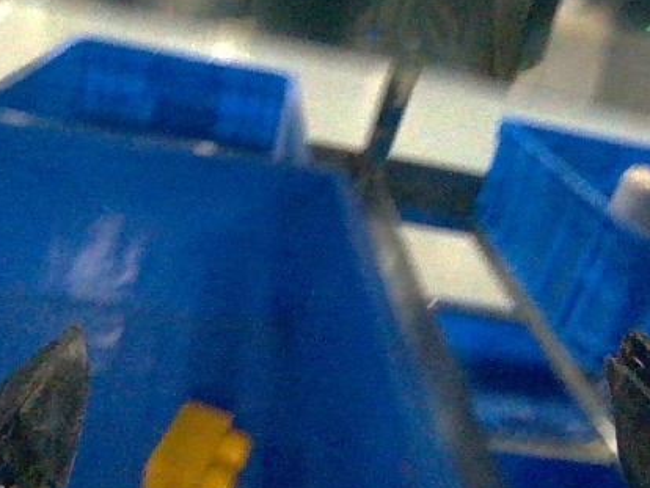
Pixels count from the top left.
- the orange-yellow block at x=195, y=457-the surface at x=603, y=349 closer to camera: the orange-yellow block at x=195, y=457
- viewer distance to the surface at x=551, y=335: 80.5 centimeters
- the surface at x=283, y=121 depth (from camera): 86.6 centimeters
